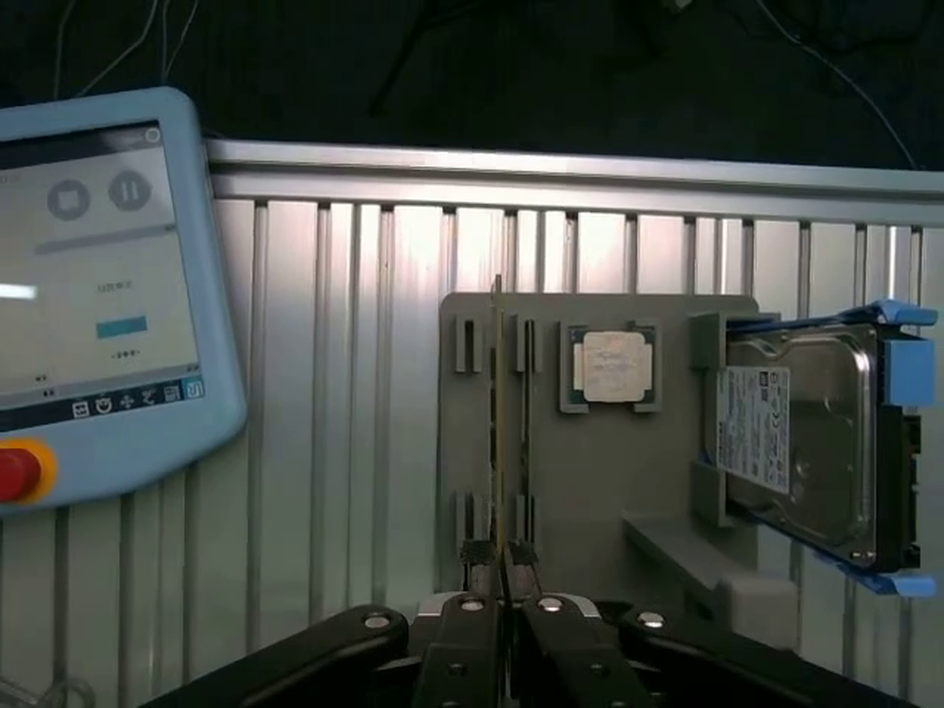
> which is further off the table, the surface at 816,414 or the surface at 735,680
the surface at 735,680
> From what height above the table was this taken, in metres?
0.374 metres
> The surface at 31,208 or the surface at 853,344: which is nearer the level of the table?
the surface at 31,208
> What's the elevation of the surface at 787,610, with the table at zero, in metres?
0.146 metres
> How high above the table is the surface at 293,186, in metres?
0.000 metres
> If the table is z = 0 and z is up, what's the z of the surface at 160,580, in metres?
0.000 metres
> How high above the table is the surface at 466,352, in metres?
0.017 metres
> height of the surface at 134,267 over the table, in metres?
0.032 metres
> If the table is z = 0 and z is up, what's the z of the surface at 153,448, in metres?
0.038 metres
